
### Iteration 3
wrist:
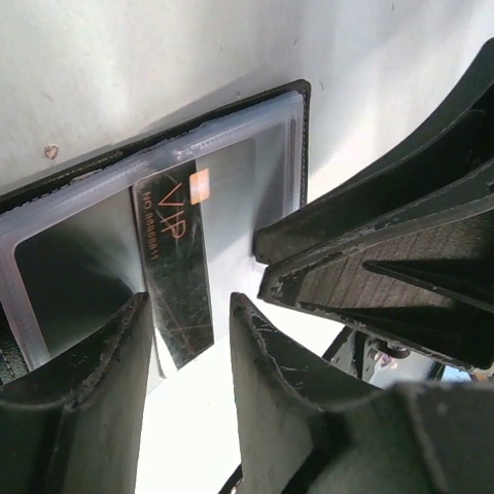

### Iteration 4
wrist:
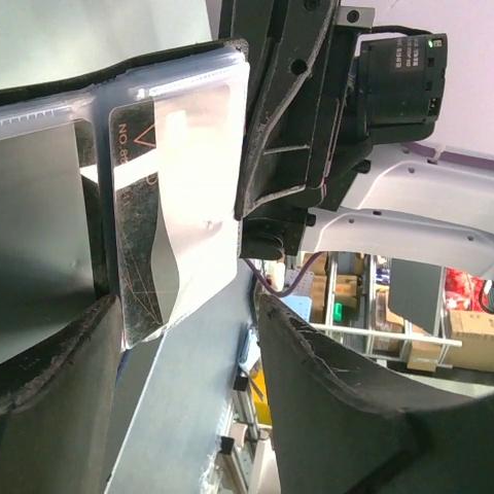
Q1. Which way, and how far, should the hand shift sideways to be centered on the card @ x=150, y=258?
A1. 1.3 cm to the left

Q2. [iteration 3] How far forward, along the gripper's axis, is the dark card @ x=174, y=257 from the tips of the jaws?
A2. 1.9 cm

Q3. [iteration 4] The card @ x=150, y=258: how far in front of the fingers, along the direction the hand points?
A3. 1.6 cm

